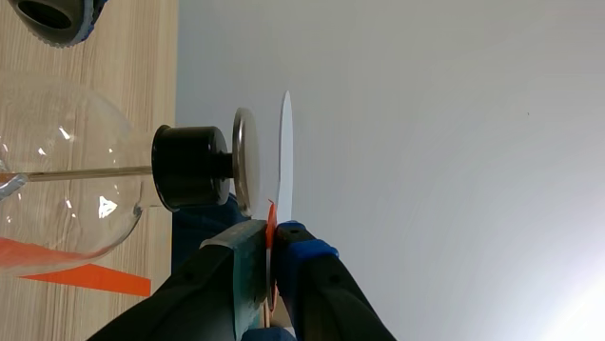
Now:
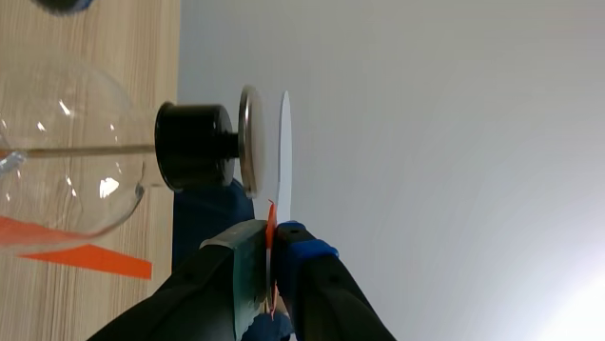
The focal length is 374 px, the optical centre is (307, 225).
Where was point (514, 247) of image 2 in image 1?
[511, 255]
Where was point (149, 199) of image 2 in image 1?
[148, 219]
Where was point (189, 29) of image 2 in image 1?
[185, 50]
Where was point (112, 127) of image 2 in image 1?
[111, 150]
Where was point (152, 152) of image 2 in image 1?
[149, 174]
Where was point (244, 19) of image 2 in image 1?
[238, 40]
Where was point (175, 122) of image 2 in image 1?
[171, 144]
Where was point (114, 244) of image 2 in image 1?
[113, 263]
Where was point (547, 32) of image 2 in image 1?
[533, 46]
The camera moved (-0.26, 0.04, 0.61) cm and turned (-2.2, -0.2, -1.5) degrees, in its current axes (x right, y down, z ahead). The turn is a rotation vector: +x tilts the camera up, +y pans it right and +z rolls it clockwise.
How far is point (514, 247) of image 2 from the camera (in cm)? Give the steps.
In image 1: (511, 255)
Lens distortion: small
Without the rotation = (511, 255) rotated by (2.2, 0.2, 1.5) degrees = (511, 246)
Shift in x = 511 − 514 = -3 px, too small to triangulate
Estimated depth ≈ 101.4 cm
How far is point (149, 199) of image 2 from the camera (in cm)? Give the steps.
In image 1: (148, 219)
Lens distortion: small
Without the rotation = (148, 219) rotated by (2.2, 0.2, 1.5) degrees = (150, 200)
Shift in x = 150 − 149 = 1 px, too small to triangulate
Estimated depth ≈ 41.0 cm
